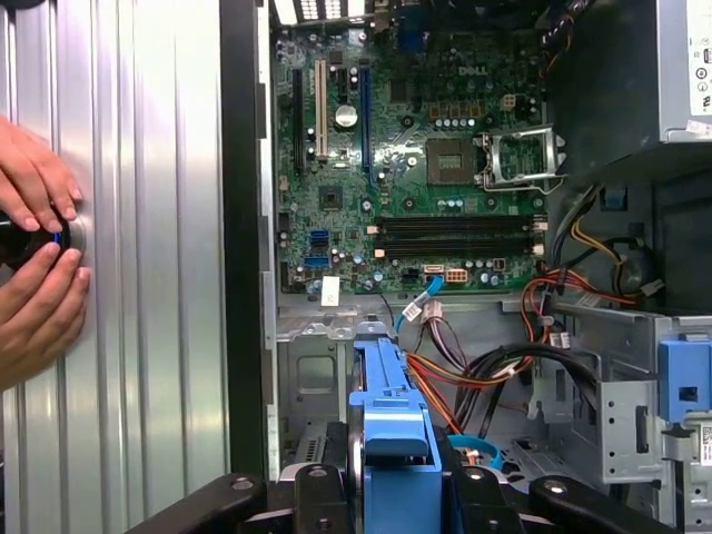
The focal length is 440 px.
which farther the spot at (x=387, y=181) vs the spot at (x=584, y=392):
the spot at (x=387, y=181)
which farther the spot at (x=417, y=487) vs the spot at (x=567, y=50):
the spot at (x=567, y=50)
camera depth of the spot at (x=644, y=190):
0.413 m
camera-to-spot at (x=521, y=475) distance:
0.361 m
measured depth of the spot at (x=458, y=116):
0.401 m
